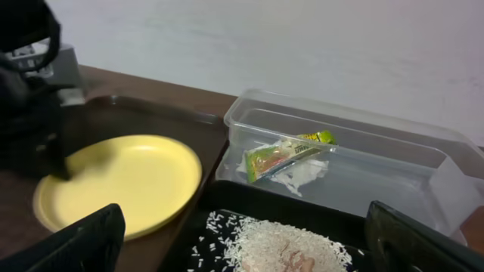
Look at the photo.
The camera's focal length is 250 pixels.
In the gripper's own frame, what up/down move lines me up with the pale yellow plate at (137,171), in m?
down by 0.117 m

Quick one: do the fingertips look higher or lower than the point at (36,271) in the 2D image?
higher

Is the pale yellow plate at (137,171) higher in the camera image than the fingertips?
yes

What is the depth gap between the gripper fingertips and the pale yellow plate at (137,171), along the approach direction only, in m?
around 0.218 m

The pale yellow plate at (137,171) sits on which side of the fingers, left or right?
left

